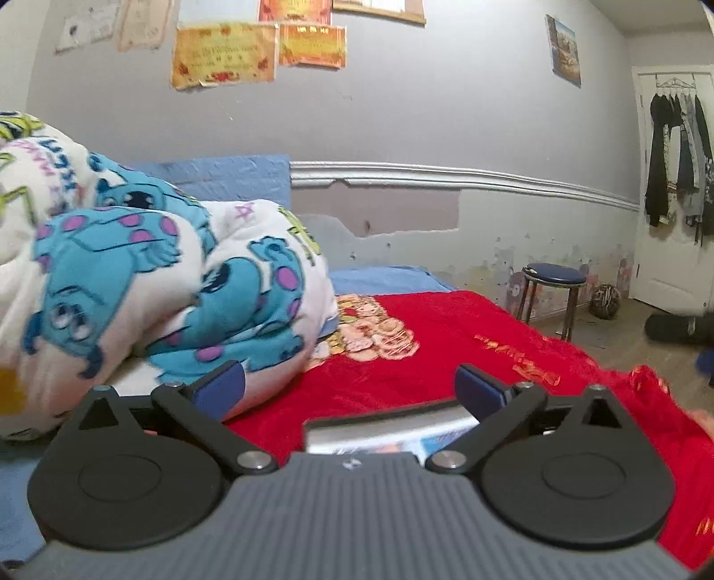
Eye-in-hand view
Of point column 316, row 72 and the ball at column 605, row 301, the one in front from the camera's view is point column 316, row 72.
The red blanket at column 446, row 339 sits 625 millimetres from the camera.
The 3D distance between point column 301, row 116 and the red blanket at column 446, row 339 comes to 932 millimetres.
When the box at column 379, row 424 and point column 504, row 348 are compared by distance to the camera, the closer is the box at column 379, row 424.
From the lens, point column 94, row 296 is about 301 millimetres away.
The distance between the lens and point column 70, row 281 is 283 millimetres.
